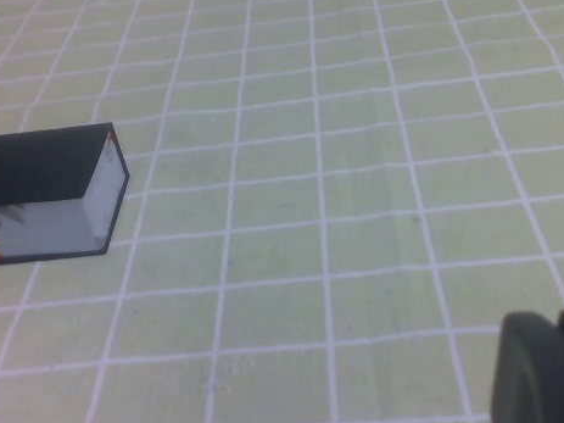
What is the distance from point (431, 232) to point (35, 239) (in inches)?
7.60

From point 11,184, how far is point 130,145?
0.092m

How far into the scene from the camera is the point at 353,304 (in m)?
0.321

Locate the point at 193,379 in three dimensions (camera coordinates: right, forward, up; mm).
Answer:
(-37, 302, -69)

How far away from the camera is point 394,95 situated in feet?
1.430

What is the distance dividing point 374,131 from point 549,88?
10.0 centimetres

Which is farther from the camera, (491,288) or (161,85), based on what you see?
(161,85)

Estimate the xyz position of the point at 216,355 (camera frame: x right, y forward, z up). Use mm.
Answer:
(-28, 310, -61)

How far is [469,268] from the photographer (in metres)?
0.326

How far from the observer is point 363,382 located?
0.945 feet

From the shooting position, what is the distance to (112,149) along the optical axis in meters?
0.393

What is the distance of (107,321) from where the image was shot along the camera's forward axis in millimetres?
336

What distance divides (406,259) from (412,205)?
0.119ft

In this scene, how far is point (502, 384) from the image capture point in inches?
4.61

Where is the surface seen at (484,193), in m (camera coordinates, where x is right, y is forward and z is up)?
(0.098, 0.360, 0.009)

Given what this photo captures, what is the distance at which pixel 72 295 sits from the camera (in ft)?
1.157

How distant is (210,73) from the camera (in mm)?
490

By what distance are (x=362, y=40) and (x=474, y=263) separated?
21.6 centimetres

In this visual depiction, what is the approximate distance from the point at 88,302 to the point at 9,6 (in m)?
0.390

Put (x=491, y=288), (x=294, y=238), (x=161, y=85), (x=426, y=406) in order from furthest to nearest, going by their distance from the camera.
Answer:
1. (x=161, y=85)
2. (x=294, y=238)
3. (x=491, y=288)
4. (x=426, y=406)

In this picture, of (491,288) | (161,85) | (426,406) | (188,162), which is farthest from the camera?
(161,85)

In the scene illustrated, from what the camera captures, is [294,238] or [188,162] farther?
[188,162]

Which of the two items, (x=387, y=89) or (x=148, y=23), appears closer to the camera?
(x=387, y=89)
